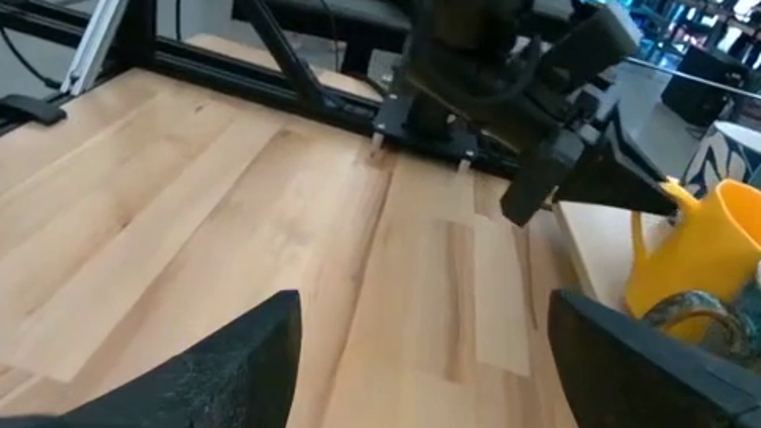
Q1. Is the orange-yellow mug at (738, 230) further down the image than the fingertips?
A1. no

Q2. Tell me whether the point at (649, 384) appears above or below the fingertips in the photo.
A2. below

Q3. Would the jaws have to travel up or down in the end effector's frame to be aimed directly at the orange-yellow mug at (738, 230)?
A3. down

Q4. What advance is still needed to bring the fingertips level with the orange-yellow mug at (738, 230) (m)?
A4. around 0.181 m

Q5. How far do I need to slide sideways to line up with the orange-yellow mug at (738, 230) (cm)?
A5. right by 19.5 cm

